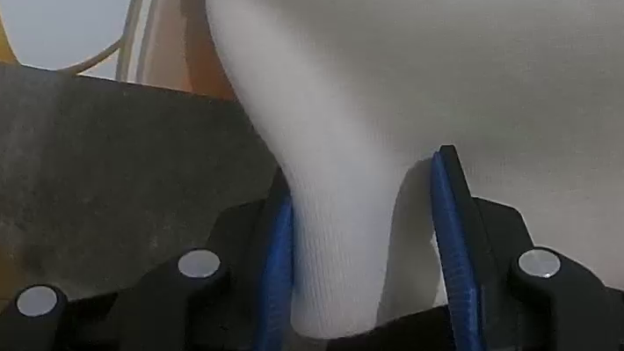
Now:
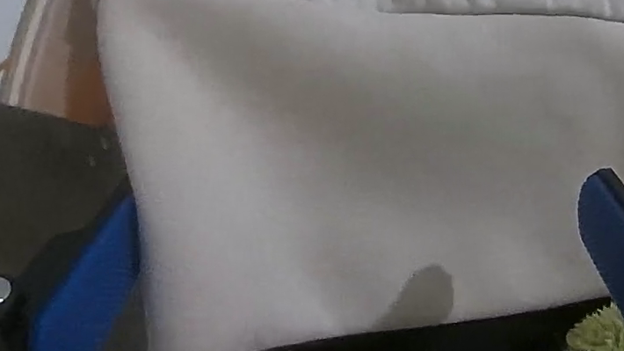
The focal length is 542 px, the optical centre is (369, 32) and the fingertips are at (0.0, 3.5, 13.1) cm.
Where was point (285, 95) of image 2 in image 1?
[412, 58]
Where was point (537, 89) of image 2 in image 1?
out of view
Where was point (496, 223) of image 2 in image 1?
out of view
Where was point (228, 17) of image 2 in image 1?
out of view
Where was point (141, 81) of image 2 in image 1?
[258, 54]
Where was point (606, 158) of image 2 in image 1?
out of view
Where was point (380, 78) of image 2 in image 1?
[515, 32]
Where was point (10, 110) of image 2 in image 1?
[133, 86]
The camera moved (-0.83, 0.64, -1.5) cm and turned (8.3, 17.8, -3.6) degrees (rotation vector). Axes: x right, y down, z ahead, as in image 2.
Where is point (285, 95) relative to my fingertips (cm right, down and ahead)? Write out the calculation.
Same point in image 1: (412, 58)
Lens distortion: small
Without the rotation = (412, 58) rotated by (-8.3, -17.8, 3.6) degrees = (236, 137)
Parallax in x = 236 - 285 = -49 px
Pixels from centre = 236 - 369 = -133 px
Depth = (focal length * move right - pixels from centre * move ahead) / parallax = (542 * (-0.83) - (-133) * (-1.5)) / (-49) = (-449.86 - 199.5) / (-49) = -649.36 / (-49) = 13.3 cm
Right of the camera = (x - centre x) * depth / focal length = (285 - 369) * 13.3 / 542 = -2.1 cm
Down from the camera = (y - centre y) * depth / focal length = (95 - 32) * 13.3 / 542 = 1.5 cm
From the fingertips = (right, down, depth) - fingertips = (-2.1, 1.5, 13.3) - (0.0, 3.5, 13.1) = (-2.1, -2.0, 0.2) cm
Between the fingers? maybe
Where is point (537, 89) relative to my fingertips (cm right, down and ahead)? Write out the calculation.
Same point in image 1: out of view, so can't triangulate
Depth by eye ≈ 14.3 cm
Right of the camera ≈ 4.6 cm
Down from the camera ≈ 1.6 cm
From the fingertips = (right, down, depth) - fingertips = (4.6, 1.6, 14.3) - (0.0, 3.5, 13.1) = (4.6, -1.9, 1.2) cm
Between the fingers? no
